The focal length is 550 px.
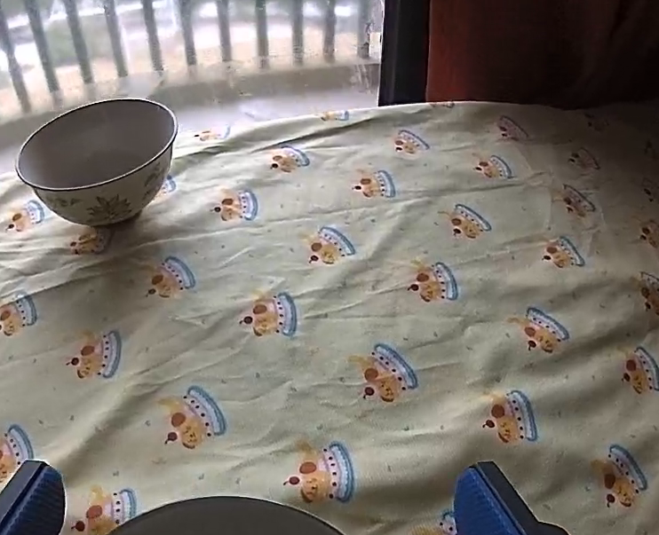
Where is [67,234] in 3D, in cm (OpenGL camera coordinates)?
(-20.9, 3.0, -40.5)

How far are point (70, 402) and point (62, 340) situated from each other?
0.169 feet

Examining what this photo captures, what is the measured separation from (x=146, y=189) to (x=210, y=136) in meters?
0.140

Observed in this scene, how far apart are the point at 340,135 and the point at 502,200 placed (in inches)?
6.34

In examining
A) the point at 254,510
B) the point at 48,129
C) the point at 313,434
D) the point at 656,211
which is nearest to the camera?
the point at 254,510

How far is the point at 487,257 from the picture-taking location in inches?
15.89

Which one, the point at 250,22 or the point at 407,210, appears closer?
the point at 407,210

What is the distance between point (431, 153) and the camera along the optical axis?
1.624 ft

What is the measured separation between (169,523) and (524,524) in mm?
135

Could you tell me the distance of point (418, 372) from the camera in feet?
1.079

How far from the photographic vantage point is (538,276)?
1.281 ft

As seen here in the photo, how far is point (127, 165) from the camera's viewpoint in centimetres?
42.2

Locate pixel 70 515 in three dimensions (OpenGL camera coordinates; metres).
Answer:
(-0.136, -0.131, -0.245)

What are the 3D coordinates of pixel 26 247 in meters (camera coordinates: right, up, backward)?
(-0.243, 0.020, -0.393)

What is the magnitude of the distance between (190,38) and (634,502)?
655 millimetres

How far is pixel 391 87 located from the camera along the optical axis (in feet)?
2.369

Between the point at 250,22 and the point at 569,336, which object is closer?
the point at 569,336

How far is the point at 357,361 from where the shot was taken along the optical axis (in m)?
0.331

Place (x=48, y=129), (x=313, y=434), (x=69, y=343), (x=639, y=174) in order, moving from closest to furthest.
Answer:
(x=313, y=434), (x=69, y=343), (x=48, y=129), (x=639, y=174)

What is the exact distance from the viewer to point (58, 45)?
578mm

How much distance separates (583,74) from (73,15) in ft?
1.928

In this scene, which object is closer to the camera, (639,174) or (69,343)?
(69,343)

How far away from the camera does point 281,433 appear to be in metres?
0.295
